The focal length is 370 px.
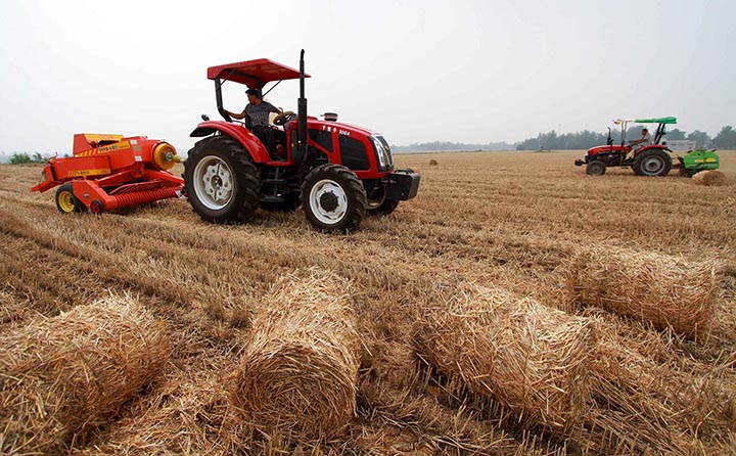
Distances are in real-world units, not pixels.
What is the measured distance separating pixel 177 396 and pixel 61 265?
2.59 m

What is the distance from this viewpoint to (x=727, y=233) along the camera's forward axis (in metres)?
5.07

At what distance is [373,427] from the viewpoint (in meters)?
1.78

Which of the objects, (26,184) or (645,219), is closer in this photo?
(645,219)

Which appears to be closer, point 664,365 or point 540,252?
point 664,365

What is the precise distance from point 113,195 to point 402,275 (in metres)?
5.07

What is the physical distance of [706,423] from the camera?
1.78 metres

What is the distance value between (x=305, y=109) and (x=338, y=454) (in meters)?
4.18

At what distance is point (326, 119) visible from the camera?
18.2 feet

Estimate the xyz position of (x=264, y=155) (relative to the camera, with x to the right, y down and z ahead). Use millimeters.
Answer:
(-1498, -1040, 5387)

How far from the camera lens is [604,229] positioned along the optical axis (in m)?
5.37

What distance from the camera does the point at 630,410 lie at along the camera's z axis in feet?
6.17

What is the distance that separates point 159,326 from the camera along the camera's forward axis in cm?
210

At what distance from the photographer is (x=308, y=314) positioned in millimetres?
1891

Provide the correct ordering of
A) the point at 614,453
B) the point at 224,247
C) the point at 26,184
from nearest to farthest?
the point at 614,453 → the point at 224,247 → the point at 26,184

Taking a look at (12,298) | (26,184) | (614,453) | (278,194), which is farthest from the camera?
(26,184)

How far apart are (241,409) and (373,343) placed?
883mm

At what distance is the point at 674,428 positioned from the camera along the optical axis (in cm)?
177

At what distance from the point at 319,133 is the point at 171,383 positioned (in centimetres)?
402

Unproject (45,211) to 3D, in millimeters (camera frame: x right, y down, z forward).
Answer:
(-5324, -278, 6160)

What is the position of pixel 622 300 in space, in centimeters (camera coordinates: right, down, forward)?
(187, 53, 275)

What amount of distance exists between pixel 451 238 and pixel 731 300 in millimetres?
2612
